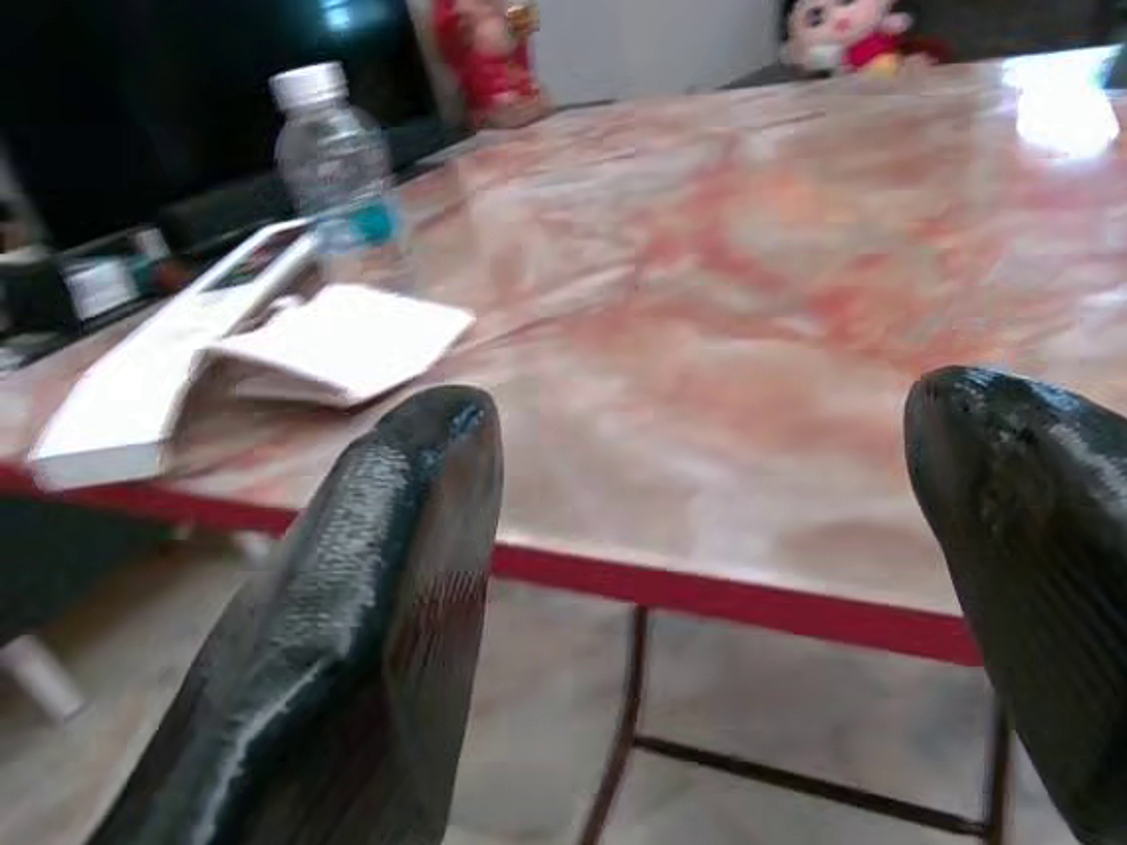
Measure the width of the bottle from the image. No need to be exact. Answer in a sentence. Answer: The bottle measures 6 centimeters across.
